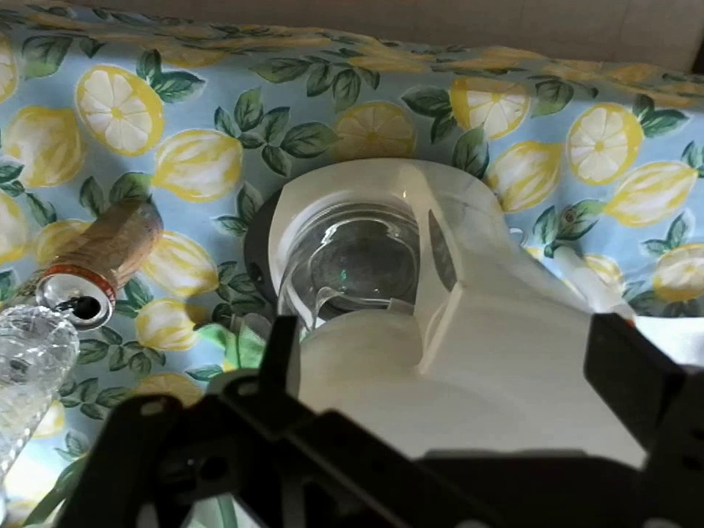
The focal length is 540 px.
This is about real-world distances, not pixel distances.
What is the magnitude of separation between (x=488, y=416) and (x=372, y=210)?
9.78 inches

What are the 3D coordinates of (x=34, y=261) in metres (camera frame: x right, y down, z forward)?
(-0.328, -0.003, 0.553)

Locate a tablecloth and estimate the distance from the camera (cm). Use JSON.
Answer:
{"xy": [191, 215], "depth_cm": 53.8}

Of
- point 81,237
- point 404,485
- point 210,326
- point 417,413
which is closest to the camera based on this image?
point 404,485

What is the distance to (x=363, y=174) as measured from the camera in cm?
48.2

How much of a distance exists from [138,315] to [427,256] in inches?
14.35

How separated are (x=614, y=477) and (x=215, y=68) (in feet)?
1.537

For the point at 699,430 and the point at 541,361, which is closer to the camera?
the point at 699,430

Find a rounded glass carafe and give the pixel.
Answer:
(361, 257)

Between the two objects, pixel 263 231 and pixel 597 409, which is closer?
pixel 597 409

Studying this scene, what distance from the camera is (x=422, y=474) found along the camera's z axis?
8.1 cm

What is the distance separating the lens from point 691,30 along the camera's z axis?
122.2 centimetres

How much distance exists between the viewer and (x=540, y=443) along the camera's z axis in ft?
0.825

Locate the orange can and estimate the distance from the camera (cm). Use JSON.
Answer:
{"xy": [111, 245], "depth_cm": 43.2}

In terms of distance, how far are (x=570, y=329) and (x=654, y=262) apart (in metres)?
0.412

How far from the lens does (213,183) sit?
1.718 ft

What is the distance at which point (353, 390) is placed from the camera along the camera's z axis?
0.837ft

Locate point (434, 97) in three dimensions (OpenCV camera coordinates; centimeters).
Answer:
(7.6, -15.3, 49.6)

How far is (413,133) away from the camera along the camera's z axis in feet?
1.674

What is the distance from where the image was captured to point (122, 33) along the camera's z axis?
0.524 metres
